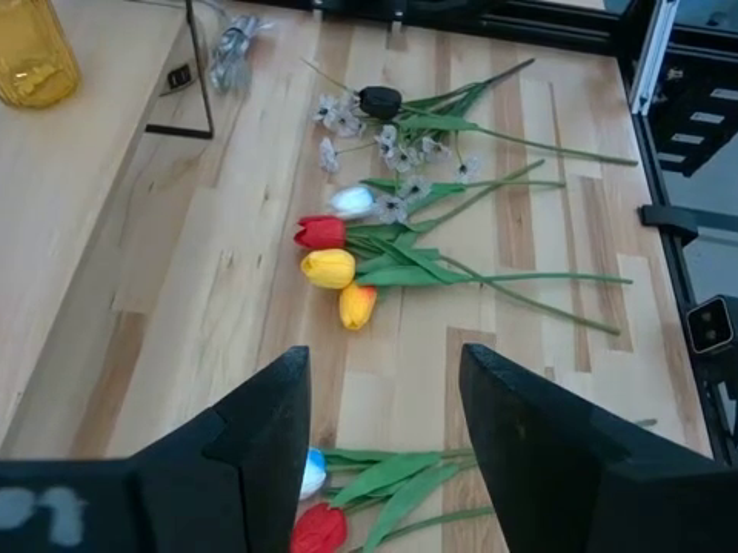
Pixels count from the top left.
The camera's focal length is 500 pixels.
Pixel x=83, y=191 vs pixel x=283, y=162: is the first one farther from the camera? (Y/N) N
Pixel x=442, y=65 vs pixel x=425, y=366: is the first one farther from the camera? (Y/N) Y
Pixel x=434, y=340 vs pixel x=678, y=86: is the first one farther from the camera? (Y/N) N
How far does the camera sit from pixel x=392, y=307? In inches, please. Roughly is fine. 18 in
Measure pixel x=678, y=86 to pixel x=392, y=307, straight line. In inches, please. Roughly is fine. 23 in
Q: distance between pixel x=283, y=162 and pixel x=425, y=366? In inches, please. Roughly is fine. 10 in
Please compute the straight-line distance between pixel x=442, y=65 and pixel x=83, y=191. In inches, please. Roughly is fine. 19 in
